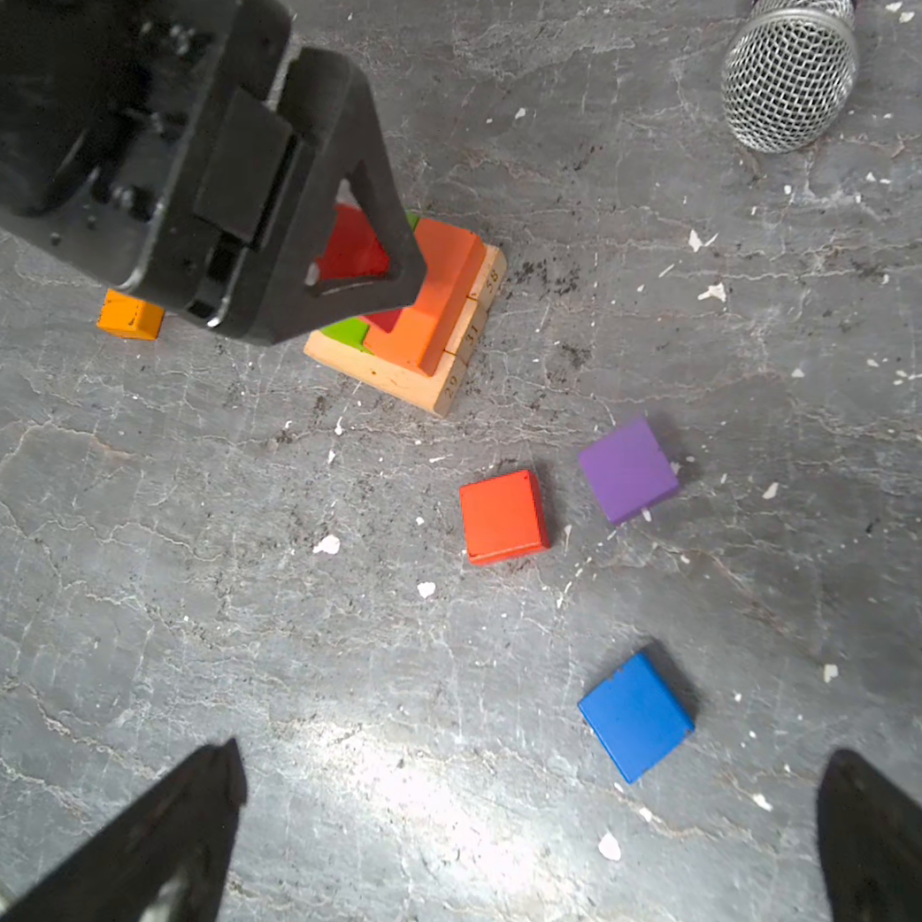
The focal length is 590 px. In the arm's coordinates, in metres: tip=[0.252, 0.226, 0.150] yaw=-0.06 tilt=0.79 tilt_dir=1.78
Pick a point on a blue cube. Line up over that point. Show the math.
Blue cube: pixel (638, 719)
Where the gripper would land: (613, 690)
Gap right in the picture ~ 0.008 m
Gap up in the picture ~ -0.009 m
Picture right, in the arm's axes = (cos(yaw), sin(yaw)) = (cos(-0.06), sin(-0.06)) = (0.998, -0.060)
Picture up, in the arm's axes = (-sin(yaw), cos(yaw)) = (0.060, 0.998)
Move = gap right * picture right + gap up * picture up = 0.008 * (0.998, -0.060) + (-0.009) * (0.060, 0.998) = (0.007, -0.009) m
Goal = tip + move = (0.252, 0.226) + (0.007, -0.009) = (0.259, 0.217) m
Length of the move = sqrt(0.007**2 + (-0.009)**2) = 0.011 m
Lined up before moving (within 0.02 m)? 0.011 < 0.02, so yes
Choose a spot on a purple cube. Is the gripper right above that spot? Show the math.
Purple cube: pixel (626, 465)
Where the gripper would land: (613, 690)
Gap right in the picture ~ 0.008 m
Gap up in the picture ~ 0.076 m
Picture right, in the arm's axes = (cos(yaw), sin(yaw)) = (cos(-0.06), sin(-0.06)) = (0.998, -0.060)
Picture up, in the arm's axes = (-sin(yaw), cos(yaw)) = (0.060, 0.998)
Move = gap right * picture right + gap up * picture up = 0.008 * (0.998, -0.060) + 0.076 * (0.060, 0.998) = (0.013, 0.075) m
Goal = tip + move = (0.252, 0.226) + (0.013, 0.075) = (0.265, 0.301) m
Length of the move = sqrt(0.013**2 + 0.075**2) = 0.076 m
Lined up (within 0.02 m)? 0.076 >= 0.02, so no
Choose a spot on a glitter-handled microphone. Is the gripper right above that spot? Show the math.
Glitter-handled microphone: pixel (791, 64)
Where the gripper would land: (613, 690)
Gap right in the picture ~ 0.078 m
Gap up in the picture ~ 0.203 m
Picture right, in the arm's axes = (cos(yaw), sin(yaw)) = (cos(-0.06), sin(-0.06)) = (0.998, -0.060)
Picture up, in the arm's axes = (-sin(yaw), cos(yaw)) = (0.060, 0.998)
Move = gap right * picture right + gap up * picture up = 0.078 * (0.998, -0.060) + 0.203 * (0.060, 0.998) = (0.090, 0.198) m
Goal = tip + move = (0.252, 0.226) + (0.090, 0.198) = (0.342, 0.424) m
Length of the move = sqrt(0.090**2 + 0.198**2) = 0.217 m
Lined up (within 0.02 m)? 0.217 >= 0.02, so no
